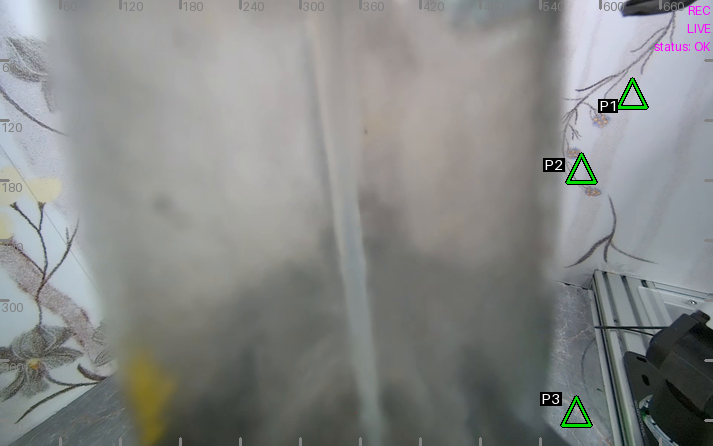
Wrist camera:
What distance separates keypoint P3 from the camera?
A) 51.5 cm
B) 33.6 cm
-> B) 33.6 cm
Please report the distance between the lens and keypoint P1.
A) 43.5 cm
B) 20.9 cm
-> A) 43.5 cm
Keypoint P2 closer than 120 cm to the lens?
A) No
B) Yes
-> B) Yes
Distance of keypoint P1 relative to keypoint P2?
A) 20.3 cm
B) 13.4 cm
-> B) 13.4 cm
